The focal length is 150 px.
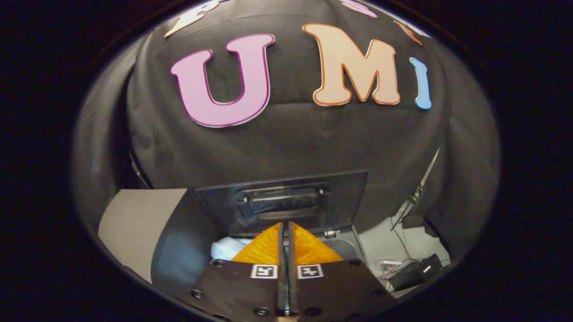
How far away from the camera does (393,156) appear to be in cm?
48.2

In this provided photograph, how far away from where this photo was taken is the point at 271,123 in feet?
1.210

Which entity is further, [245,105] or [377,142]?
[377,142]

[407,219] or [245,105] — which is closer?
[245,105]

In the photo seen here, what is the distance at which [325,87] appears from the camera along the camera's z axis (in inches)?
11.76

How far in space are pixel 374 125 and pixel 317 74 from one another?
0.823 ft

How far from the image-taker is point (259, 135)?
388 millimetres

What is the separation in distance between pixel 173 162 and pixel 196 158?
12.1 cm

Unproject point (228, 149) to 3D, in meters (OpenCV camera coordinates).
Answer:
(-0.183, -0.061, 0.409)

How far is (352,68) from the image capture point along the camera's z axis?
10.17 inches

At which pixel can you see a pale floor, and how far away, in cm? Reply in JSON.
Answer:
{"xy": [385, 244], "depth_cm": 94.2}

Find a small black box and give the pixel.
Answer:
(414, 270)

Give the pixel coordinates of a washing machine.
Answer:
(178,251)

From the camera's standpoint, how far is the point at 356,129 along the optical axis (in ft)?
1.304

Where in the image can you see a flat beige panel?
(134,223)

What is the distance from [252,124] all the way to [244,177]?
0.215 m

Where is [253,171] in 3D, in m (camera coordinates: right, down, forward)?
(-0.120, 0.016, 0.467)

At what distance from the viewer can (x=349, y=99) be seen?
0.323 meters

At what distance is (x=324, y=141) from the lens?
41.8 centimetres

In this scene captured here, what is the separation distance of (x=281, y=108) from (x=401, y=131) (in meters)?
0.438

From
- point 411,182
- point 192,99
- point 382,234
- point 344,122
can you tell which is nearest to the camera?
point 192,99
